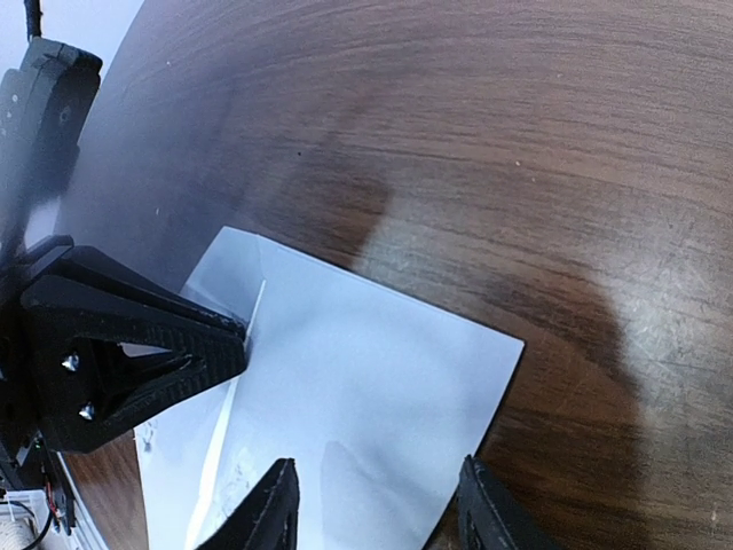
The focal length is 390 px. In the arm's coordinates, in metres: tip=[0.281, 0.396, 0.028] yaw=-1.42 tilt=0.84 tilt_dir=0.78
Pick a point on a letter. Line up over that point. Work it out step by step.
Letter: at (367, 367)
Going straight down, the gripper lands at: (403, 468)
Gap right in the picture ≈ -0.011 m
Gap up in the picture ≈ 0.031 m
Picture right, in the arm's axes = (cos(yaw), sin(yaw)) = (cos(-1.42), sin(-1.42)) = (0.150, -0.989)
Picture up, in the arm's axes = (-sin(yaw), cos(yaw)) = (0.989, 0.150)
Move = gap right * picture right + gap up * picture up = -0.011 * (0.150, -0.989) + 0.031 * (0.989, 0.150) = (0.029, 0.016) m
Target = tip + move = (0.281, 0.396) + (0.029, 0.016) = (0.310, 0.412) m
Length of the move = sqrt(0.029^2 + 0.016^2) = 0.033 m
Lined up already (within 0.02 m)? 0.033 >= 0.02, so no
